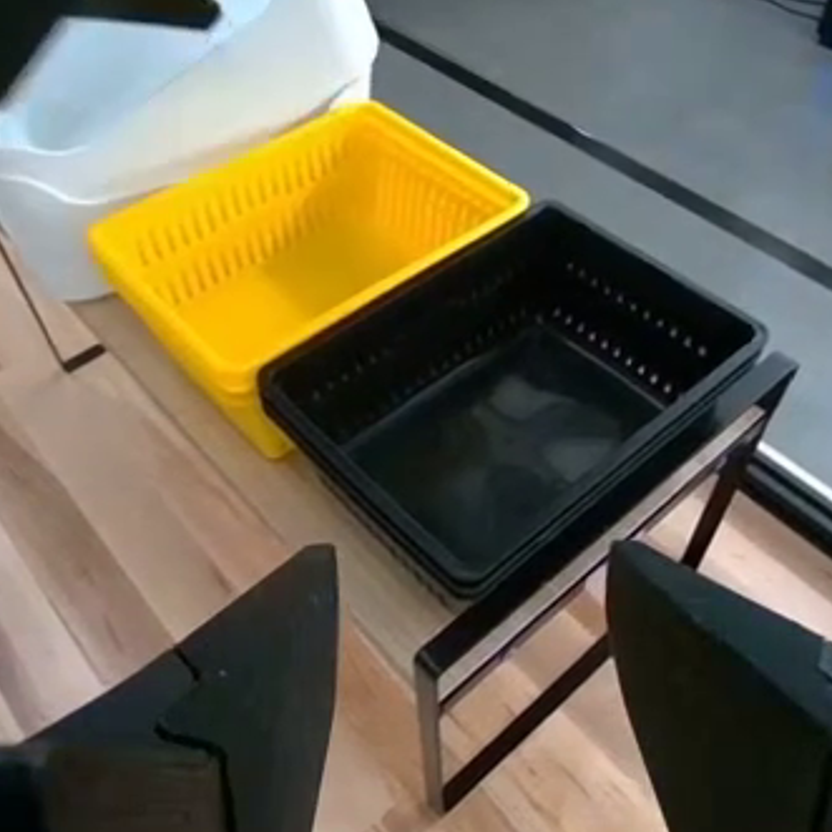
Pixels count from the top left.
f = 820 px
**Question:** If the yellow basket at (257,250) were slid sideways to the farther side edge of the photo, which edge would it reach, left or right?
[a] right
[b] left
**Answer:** [a]

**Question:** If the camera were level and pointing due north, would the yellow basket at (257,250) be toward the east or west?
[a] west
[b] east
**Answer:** [a]

